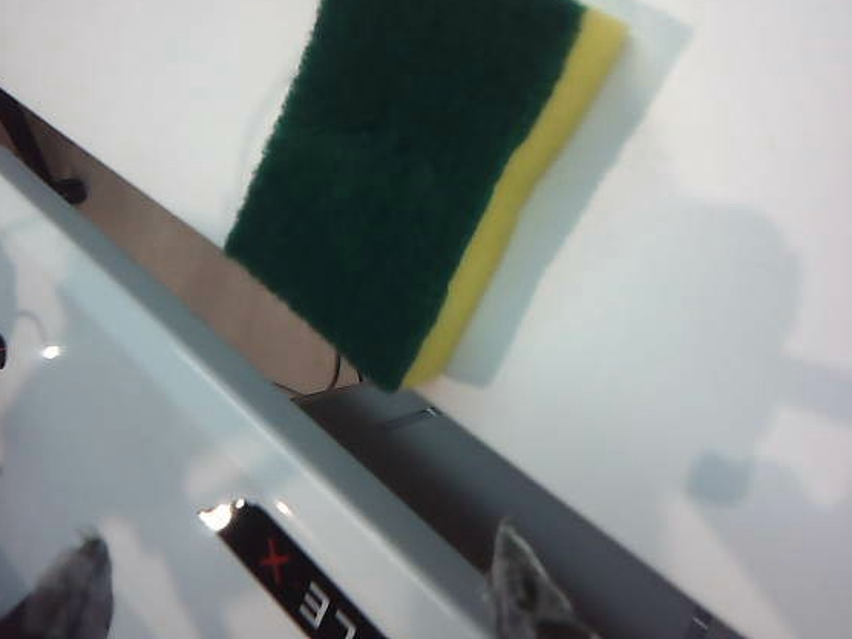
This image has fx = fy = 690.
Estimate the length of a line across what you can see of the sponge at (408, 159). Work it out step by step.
Real span ~ 6.9 cm
Edges: (286, 99), (517, 212)
Span in the image = sqrt((517 - 286)**2 + (212 - 99)**2) = 257 px
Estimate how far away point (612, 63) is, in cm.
16.2
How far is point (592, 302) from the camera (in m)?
0.17
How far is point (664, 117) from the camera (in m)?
0.16
